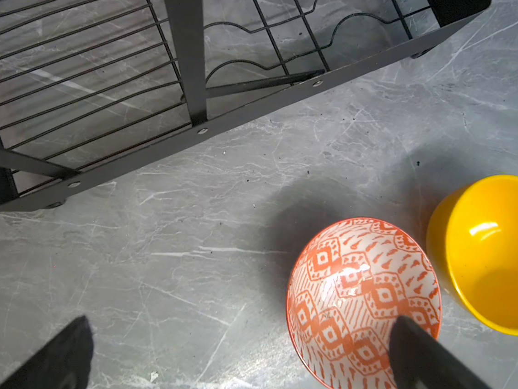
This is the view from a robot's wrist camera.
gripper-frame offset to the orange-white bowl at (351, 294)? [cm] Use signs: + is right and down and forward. [9.6, 13.0, 12.7]
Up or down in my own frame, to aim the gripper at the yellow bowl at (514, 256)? down
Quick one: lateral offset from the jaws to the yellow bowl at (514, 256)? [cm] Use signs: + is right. 24.1
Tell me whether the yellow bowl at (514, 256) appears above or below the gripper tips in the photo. Above.
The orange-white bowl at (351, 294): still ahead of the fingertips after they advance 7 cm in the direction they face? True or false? True.
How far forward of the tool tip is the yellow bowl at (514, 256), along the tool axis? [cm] 14.1
